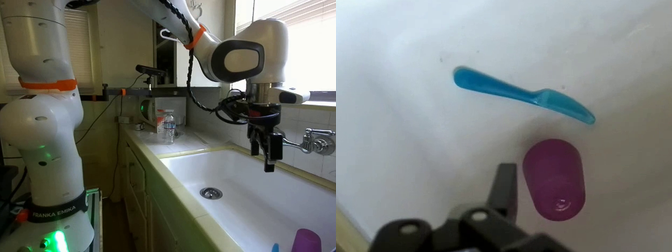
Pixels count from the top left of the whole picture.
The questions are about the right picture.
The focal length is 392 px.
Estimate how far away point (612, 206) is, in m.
0.551
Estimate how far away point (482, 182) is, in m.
0.510
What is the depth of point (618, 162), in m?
0.521
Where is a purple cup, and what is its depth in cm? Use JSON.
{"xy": [554, 181], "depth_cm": 43.8}
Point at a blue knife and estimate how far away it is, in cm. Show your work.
Location: (522, 95)
Edge pixels: (453, 73), (591, 113)
Size in the image = sqrt((591 - 453)^2 + (113 - 73)^2) = 144 px
Real size ≈ 17.1 cm
Distance from the camera = focal length * real size / size in the image = 392 * 17.1 / 144 = 46.6 cm
